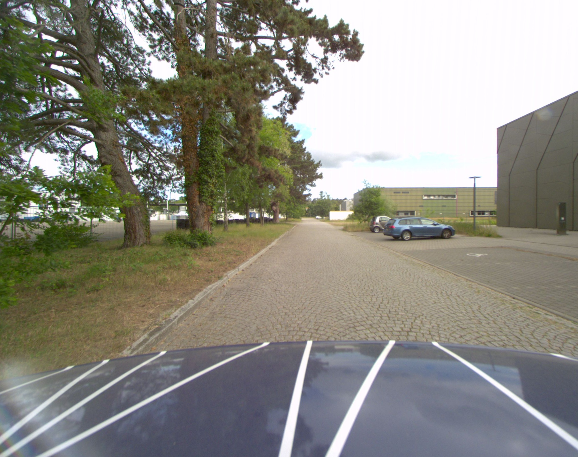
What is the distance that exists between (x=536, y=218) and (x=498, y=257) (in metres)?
15.5

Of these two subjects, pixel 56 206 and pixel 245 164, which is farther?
pixel 245 164

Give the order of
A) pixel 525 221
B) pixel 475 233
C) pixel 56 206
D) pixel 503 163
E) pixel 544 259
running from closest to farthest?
pixel 56 206
pixel 544 259
pixel 475 233
pixel 525 221
pixel 503 163

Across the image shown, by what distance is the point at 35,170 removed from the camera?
39.6 feet

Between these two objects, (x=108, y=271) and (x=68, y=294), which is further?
(x=108, y=271)

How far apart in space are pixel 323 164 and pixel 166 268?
32.0 metres

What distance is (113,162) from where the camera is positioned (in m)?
9.06

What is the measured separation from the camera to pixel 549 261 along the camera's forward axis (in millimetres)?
8023

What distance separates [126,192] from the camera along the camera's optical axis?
9.15 metres

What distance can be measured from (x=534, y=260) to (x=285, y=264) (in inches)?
364

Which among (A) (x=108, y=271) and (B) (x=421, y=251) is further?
(B) (x=421, y=251)

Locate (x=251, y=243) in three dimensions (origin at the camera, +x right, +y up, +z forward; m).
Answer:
(-1.83, -0.74, 12.80)

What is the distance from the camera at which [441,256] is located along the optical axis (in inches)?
392

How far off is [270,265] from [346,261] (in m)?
2.81

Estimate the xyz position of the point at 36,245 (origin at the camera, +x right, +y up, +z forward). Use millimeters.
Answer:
(-3440, -226, 3695)

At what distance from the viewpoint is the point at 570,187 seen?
1583 cm

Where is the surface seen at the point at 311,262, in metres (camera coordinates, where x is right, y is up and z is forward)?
(0.87, -1.21, 8.84)

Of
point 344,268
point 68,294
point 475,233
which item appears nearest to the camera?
point 68,294

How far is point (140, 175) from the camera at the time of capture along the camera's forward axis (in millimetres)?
14013

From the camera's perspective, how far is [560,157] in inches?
640

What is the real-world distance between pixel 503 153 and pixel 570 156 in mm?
6304

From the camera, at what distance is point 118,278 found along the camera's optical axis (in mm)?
5630

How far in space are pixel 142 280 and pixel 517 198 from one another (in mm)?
28612
